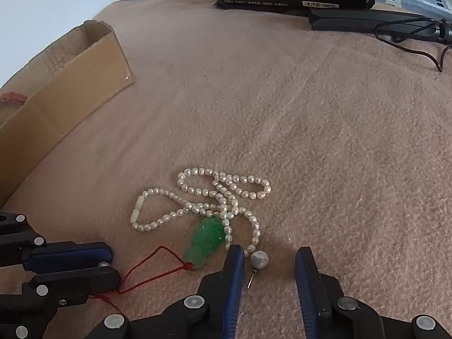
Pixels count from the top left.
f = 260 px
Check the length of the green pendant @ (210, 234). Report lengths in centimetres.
around 2.8 cm

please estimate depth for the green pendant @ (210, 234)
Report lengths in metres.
About 0.137 m.

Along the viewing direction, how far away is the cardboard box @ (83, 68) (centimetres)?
It's roughly 18.2 cm from the lens.

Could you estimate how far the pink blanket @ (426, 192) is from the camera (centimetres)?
13.7 cm or so.

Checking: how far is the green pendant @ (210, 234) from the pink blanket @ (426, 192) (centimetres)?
Around 12.8 cm.

